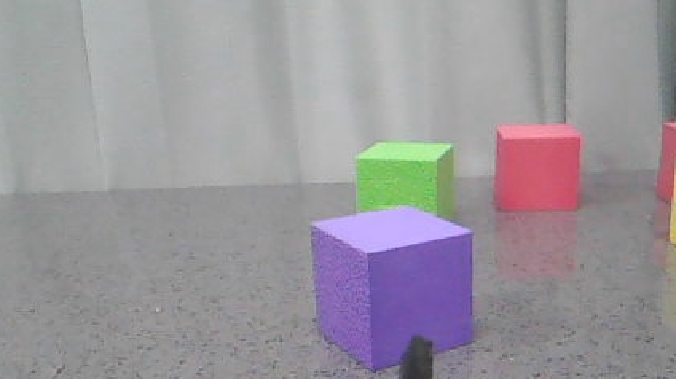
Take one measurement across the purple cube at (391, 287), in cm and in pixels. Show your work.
True span ≈ 8.1 cm
Opposite edges: (315, 293), (471, 282)
Span in pixels = √((471 − 315)² + (293 − 282)²) = 156 px
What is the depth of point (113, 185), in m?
0.742
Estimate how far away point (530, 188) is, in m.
0.631
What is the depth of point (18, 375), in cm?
37.7
